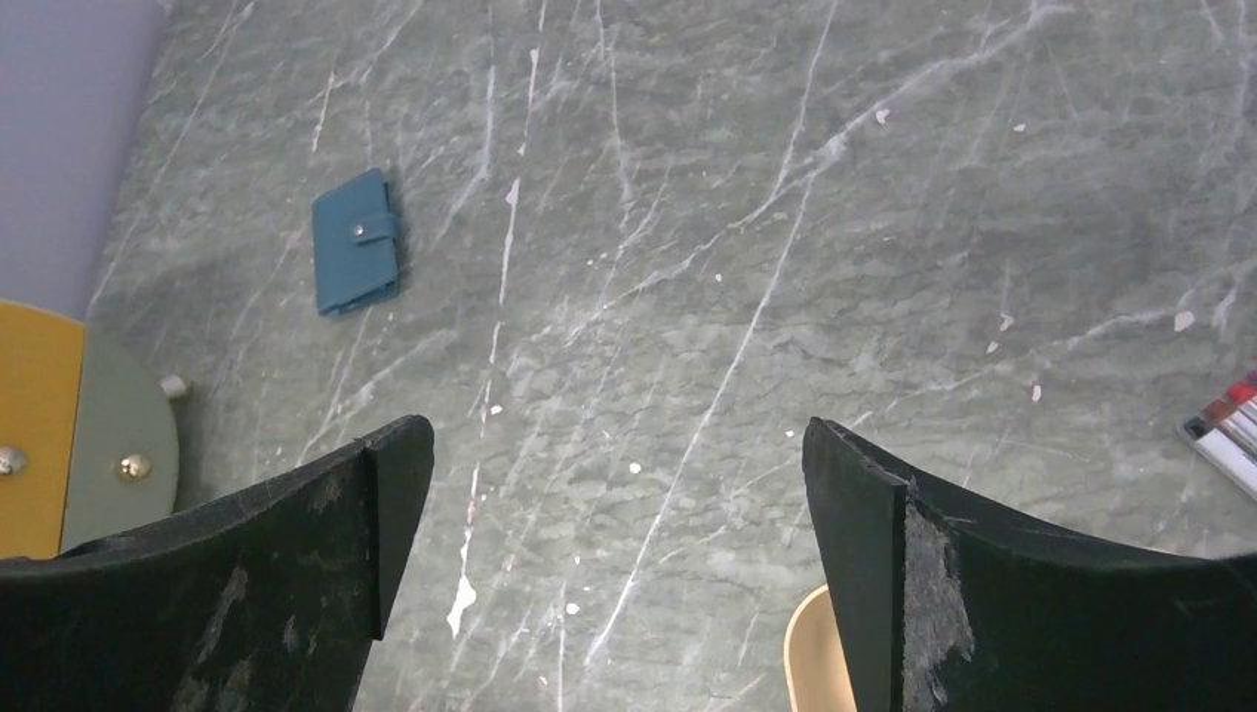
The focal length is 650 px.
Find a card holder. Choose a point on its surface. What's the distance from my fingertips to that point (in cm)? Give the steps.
Where the fingertips would meet: pixel (615, 434), depth ≈ 14.9 cm
Card holder: pixel (355, 221), depth ≈ 51.9 cm
Ahead = object depth − fingertip depth = 51.9 − 14.9 = 37.0 cm
Right of the fingertips ≈ -22.5 cm
Down from the fingertips ≈ -12.5 cm
Straight-line distance = √(ahead² + right² + down²) = √(37.0² + (-22.5)² + (-12.5)²) = 45.1 cm
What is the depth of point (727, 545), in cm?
37.3
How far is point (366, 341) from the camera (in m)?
0.507
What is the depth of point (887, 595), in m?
0.099
